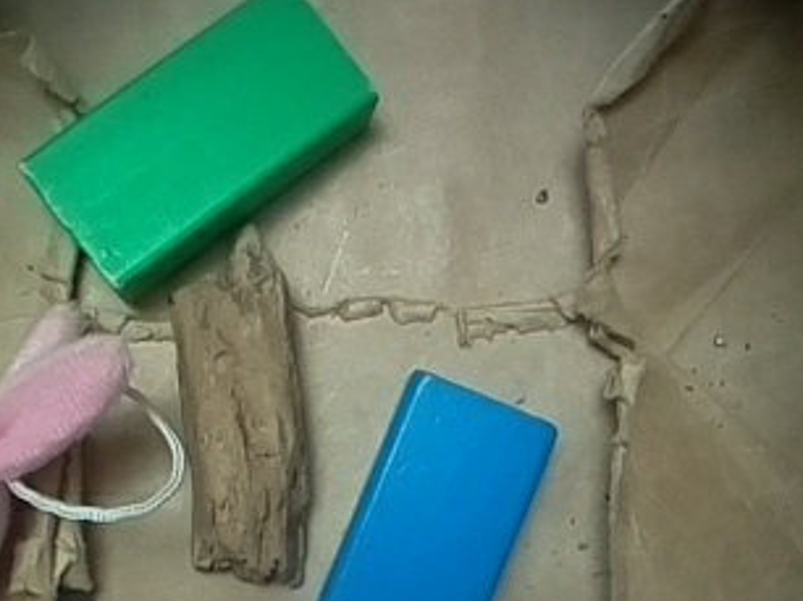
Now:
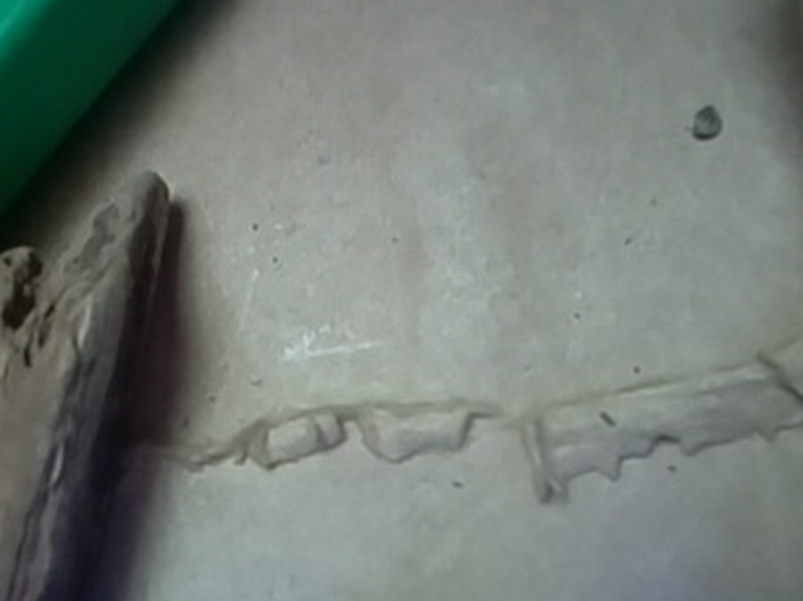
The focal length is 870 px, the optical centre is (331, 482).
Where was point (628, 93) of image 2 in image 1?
[515, 181]
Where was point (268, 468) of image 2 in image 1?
[346, 321]
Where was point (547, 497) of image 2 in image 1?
[463, 345]
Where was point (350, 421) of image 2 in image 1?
[385, 304]
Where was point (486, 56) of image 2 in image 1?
[459, 153]
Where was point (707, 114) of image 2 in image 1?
[543, 193]
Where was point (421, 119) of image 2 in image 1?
[428, 176]
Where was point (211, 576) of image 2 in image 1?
[317, 365]
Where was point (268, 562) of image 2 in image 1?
[343, 361]
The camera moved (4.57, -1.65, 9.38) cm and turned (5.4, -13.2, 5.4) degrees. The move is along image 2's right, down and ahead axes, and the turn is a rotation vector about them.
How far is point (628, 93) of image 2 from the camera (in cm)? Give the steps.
Same point in image 1: (515, 181)
Lens distortion: too large to triangulate
Depth by eye ≈ 7.1 cm
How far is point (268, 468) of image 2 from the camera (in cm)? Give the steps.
Same point in image 1: (346, 321)
Lens distortion: small
With the camera's turn undone = (346, 321) rotated by (-5.4, 13.2, -5.4) degrees = (537, 391)
Disparity in x = 537 - 268 = 269 px
Pixels from centre = 537 - 331 = 206 px
Depth = (focal length × move right - pixels from centre × move ahead) / disparity = (870 × 4.57 - 206 × 9.38) / 269 = (3975.9 - 1932.28) / 269 = 2043.62 / 269 = 7.6 cm
